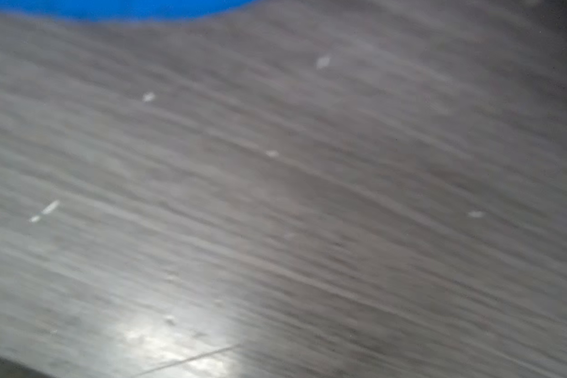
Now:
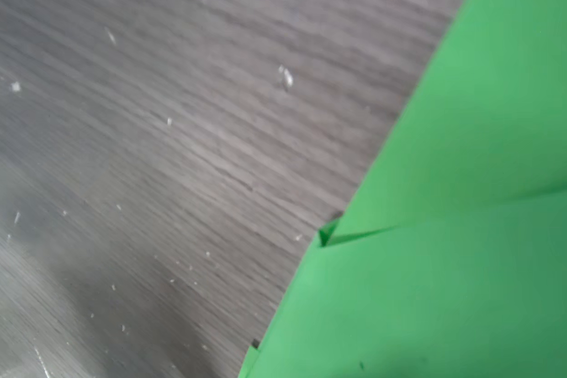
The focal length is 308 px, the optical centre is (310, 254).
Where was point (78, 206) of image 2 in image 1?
out of view
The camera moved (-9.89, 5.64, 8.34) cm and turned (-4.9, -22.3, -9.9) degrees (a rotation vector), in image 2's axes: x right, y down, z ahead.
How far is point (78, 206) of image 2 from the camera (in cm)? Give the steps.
Match in image 1: out of view, so can't triangulate
Depth by eye ≈ 12.0 cm
